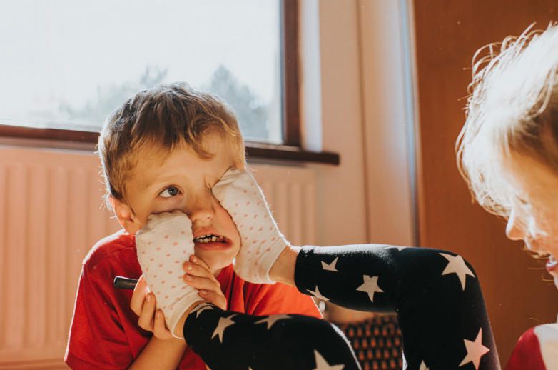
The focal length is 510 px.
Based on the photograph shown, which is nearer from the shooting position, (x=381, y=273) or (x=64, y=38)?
(x=381, y=273)

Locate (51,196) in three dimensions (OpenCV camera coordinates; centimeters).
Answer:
(-53, 3, 121)

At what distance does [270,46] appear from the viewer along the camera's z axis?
1709 millimetres

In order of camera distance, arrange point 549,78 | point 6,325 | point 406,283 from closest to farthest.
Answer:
point 549,78 → point 406,283 → point 6,325

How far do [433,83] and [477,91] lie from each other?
83 cm

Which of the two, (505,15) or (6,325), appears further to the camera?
(505,15)

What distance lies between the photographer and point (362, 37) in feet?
5.49

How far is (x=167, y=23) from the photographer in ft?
5.07

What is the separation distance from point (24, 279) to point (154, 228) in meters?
0.73

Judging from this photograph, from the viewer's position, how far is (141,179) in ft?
2.21

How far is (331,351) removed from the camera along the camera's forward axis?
429 millimetres

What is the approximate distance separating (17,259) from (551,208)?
3.68 ft

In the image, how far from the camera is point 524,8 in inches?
55.5

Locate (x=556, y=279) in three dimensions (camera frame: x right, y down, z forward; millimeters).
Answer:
(263, 89, 473)

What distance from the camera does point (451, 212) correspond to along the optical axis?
136 cm

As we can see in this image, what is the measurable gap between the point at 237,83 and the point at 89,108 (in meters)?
0.45

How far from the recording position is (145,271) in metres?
0.60

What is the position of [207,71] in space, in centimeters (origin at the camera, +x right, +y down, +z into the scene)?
(-22, -35, 159)

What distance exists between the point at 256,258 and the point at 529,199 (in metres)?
0.35

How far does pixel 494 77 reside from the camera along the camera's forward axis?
524 millimetres

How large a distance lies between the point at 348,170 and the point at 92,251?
1.00 metres

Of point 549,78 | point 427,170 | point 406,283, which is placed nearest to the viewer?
point 549,78

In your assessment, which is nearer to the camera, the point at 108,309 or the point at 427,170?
the point at 108,309
